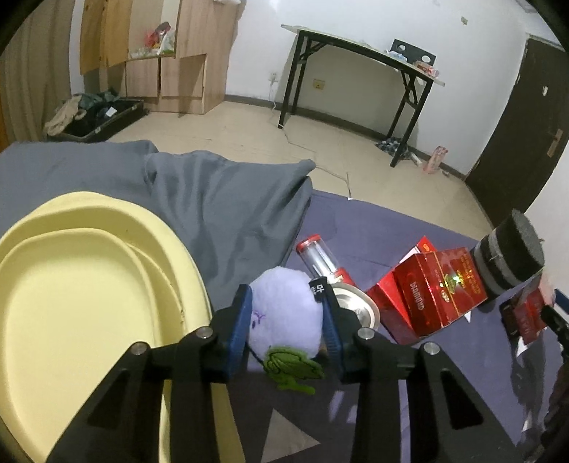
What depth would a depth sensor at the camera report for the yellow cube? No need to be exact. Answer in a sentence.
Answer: I can't answer that: there isn't a yellow cube in the photo.
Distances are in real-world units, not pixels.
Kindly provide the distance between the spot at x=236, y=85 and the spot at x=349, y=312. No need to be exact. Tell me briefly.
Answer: Approximately 198 centimetres.
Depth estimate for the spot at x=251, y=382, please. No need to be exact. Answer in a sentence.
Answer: It's 11 centimetres away.
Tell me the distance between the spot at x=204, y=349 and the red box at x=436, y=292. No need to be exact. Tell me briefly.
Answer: Estimated: 14 centimetres.
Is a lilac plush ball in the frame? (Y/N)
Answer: Y.
